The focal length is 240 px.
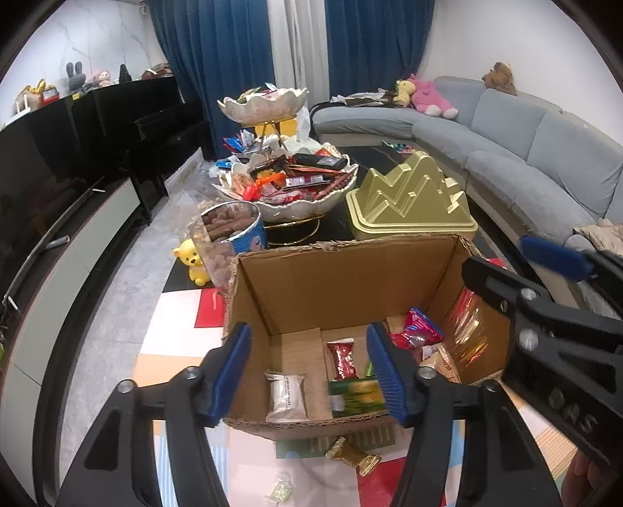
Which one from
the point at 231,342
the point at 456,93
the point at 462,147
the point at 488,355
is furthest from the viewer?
the point at 456,93

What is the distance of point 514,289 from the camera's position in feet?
0.248

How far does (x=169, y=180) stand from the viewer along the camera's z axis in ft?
1.168

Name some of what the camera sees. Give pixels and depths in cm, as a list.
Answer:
- open brown cardboard box [343,265]: 22.9 cm
- red wrapper [345,358]: 26.5 cm
- blurred green packet [356,394]: 22.5 cm
- white wrapped snack [287,395]: 22.3 cm

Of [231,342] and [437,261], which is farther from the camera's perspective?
[437,261]

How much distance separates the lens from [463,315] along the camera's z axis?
8.78 inches

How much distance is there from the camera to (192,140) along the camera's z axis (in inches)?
66.16

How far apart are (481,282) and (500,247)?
127.4 cm

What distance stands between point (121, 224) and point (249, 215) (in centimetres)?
133.1

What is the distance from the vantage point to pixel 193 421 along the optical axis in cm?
5.3

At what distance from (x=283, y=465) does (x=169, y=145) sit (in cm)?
197.8

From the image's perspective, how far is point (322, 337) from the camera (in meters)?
0.304

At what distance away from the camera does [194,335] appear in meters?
0.327

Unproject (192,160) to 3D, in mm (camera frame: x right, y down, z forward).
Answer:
(-252, -228, 442)

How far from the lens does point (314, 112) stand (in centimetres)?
175.5

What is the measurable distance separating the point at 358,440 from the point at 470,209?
1451 mm

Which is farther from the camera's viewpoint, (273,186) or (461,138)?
(461,138)

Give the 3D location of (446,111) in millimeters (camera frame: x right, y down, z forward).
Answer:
(1208, -1347, 1529)
